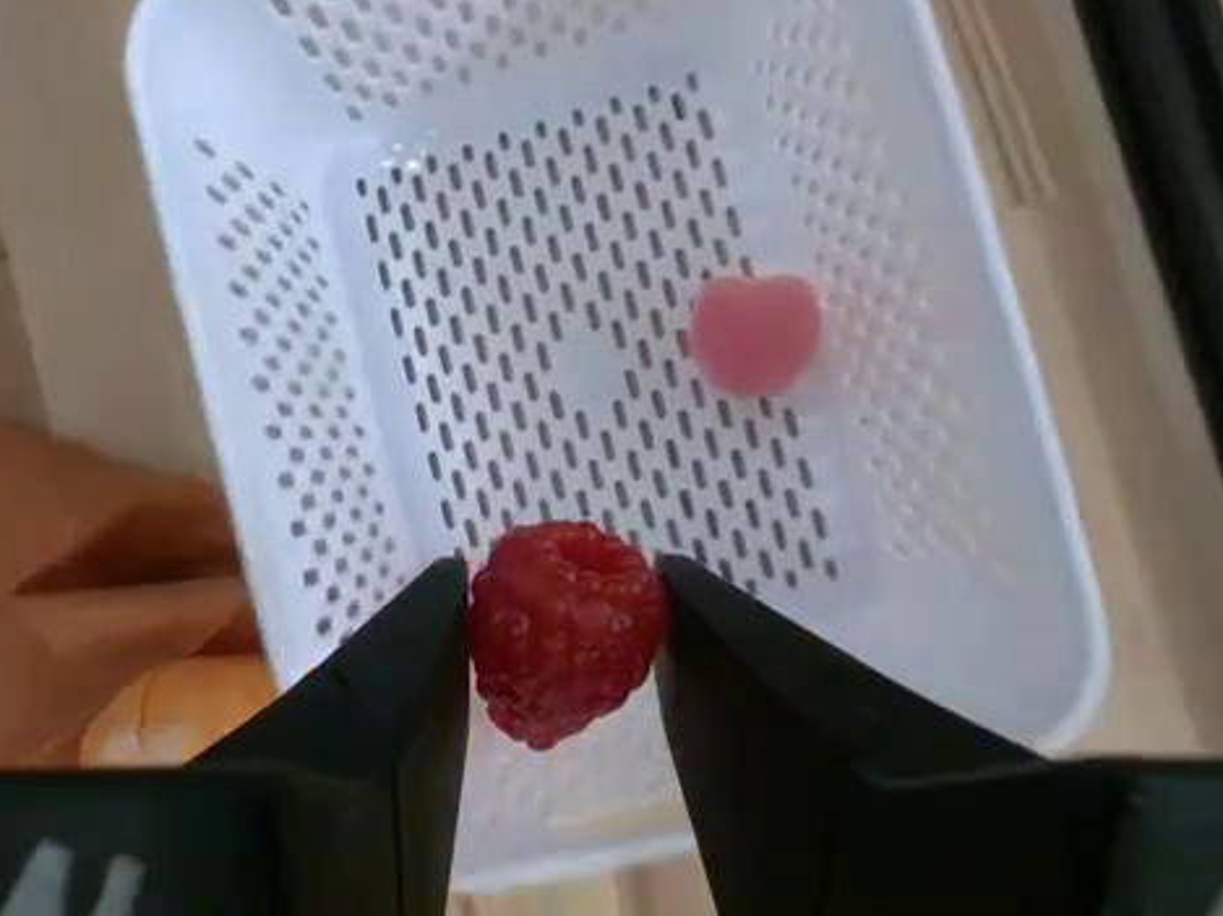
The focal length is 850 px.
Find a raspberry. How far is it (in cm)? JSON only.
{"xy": [569, 598], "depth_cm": 9.1}
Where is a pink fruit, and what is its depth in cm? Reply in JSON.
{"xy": [754, 332], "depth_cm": 20.9}
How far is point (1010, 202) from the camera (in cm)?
22.8
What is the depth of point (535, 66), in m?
0.233
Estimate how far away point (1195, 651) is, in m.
0.222
